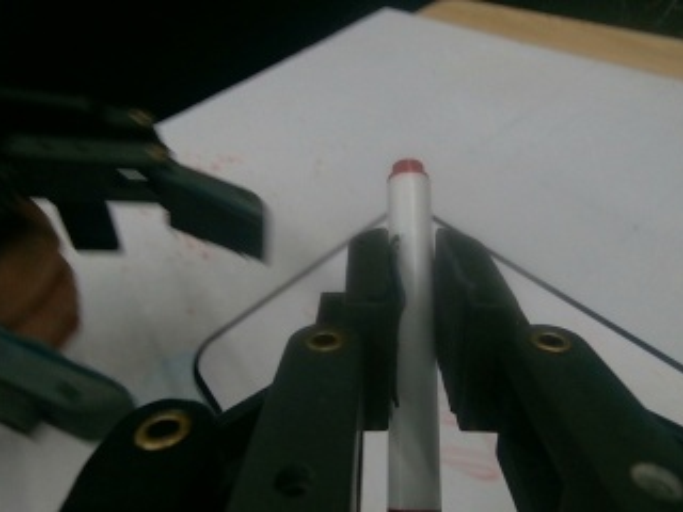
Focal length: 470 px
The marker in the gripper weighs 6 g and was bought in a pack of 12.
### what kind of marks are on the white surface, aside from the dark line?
faint reddish smudges

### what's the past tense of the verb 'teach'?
taught

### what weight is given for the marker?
6 g

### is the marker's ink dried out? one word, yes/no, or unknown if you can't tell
unknown

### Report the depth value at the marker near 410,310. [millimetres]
The marker near 410,310 is at a depth of 91 mm.

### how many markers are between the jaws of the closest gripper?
There is one marker between the jaws.

